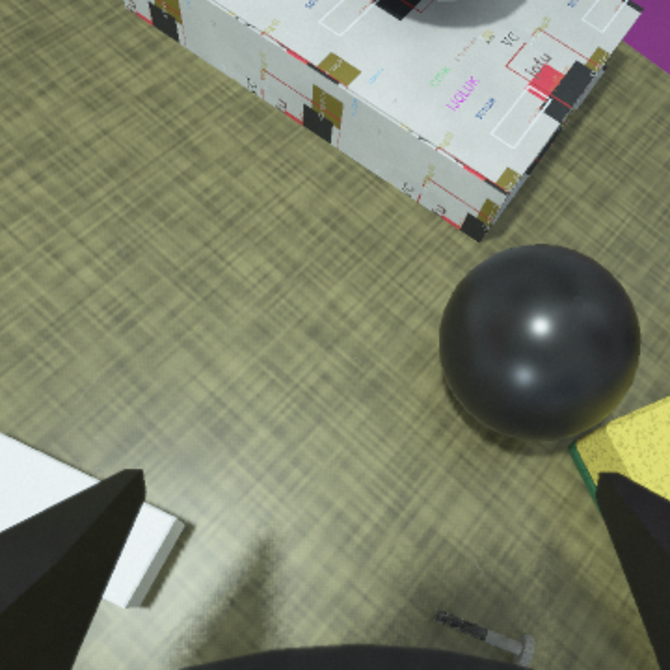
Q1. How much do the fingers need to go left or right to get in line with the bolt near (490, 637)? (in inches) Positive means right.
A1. 1.4

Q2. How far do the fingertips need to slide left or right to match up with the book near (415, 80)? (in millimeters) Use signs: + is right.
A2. 15

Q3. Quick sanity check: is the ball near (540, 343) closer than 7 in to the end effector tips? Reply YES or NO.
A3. YES

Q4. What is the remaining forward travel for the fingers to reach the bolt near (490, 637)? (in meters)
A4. 0.062

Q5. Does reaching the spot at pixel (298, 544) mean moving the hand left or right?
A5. left

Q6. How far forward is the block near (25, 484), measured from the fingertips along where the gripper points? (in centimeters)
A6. 6.5

